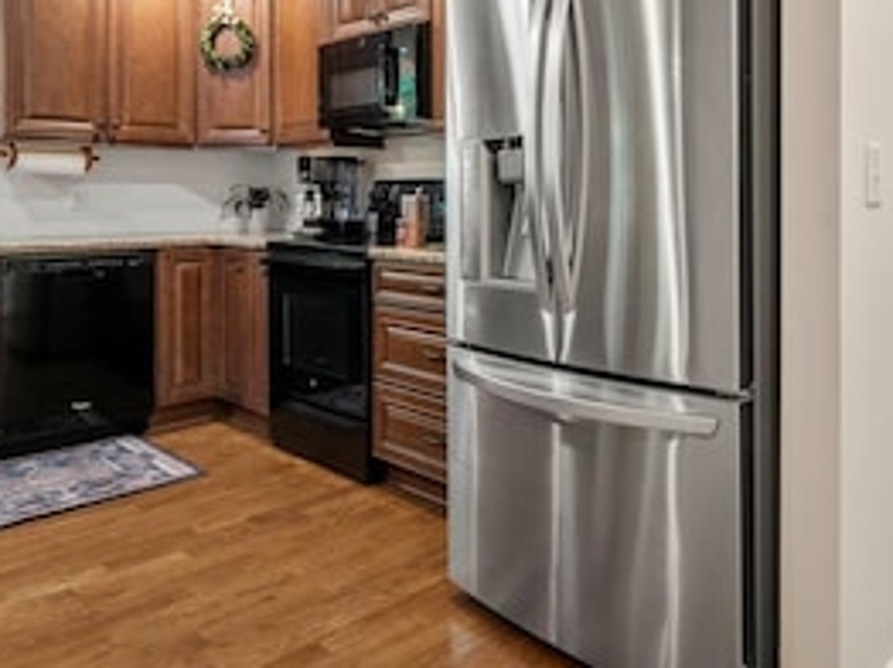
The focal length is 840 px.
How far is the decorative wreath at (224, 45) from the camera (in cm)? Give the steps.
Edge pixels: (226, 7), (226, 75)
Actual size ≈ 34.1 cm
Size in the image = 75 - 7 = 68 px
Depth = focal length * actual size / size in the image = 840 * 34.1 / 68 = 421.2 cm
